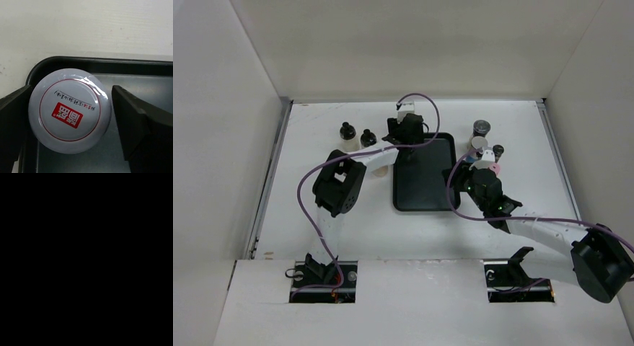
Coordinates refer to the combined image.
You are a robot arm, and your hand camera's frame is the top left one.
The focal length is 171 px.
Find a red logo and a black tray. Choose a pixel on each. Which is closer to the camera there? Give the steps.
Red logo: at (70, 109), depth: about 12.5 cm
Black tray: at (159, 90), depth: about 23.0 cm
Comparison: 12.5 < 23.0
Closer: red logo
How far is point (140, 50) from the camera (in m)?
0.240
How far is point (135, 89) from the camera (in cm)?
22.8
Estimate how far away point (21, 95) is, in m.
0.124
